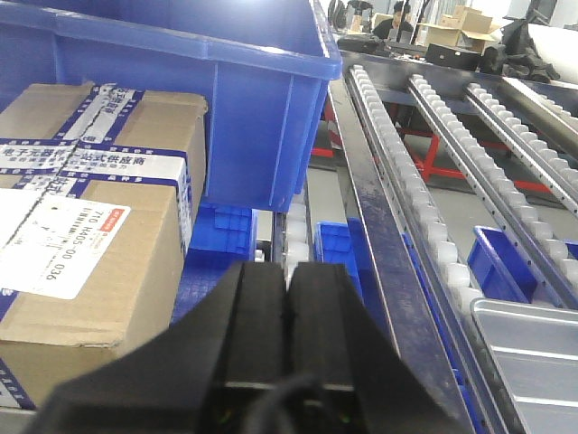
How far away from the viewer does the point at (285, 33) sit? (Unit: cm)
~75.6cm

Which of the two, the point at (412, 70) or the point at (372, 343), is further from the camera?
the point at (412, 70)

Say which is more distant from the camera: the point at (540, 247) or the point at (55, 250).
the point at (540, 247)

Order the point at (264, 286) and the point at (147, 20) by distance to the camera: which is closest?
the point at (264, 286)

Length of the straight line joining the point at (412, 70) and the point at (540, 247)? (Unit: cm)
~62.9cm

